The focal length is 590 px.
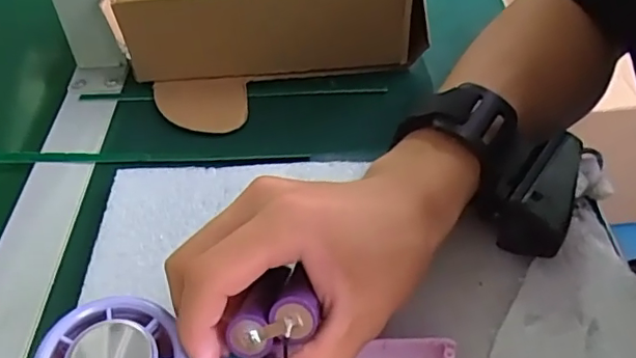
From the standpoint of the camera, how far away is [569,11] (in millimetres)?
344

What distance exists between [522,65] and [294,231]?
190 millimetres

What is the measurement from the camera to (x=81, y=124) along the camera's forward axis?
15.79 inches

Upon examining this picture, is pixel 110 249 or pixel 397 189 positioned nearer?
pixel 397 189

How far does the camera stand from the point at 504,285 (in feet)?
0.96

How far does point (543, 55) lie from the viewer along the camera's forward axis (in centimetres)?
33.7

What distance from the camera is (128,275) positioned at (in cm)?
29.9

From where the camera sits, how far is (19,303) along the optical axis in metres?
0.30

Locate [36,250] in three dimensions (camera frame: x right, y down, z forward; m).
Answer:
(-0.159, 0.040, 0.324)

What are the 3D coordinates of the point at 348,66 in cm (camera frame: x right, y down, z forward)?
(2.1, -8.2, 42.5)

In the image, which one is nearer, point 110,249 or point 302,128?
point 110,249

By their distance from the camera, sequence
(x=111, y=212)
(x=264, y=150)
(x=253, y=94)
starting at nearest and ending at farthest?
(x=111, y=212) → (x=264, y=150) → (x=253, y=94)

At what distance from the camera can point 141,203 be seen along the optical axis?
33.1cm

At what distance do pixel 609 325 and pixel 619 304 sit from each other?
0.01 meters

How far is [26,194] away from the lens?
0.36 metres

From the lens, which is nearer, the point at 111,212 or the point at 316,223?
the point at 316,223

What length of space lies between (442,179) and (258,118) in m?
0.16

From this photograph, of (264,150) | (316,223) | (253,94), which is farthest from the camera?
(253,94)

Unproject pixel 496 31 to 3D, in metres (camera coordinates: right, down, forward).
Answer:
(0.109, -0.091, 0.364)

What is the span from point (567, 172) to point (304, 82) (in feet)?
0.63

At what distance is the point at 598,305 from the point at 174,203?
221mm

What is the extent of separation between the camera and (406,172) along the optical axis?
275mm
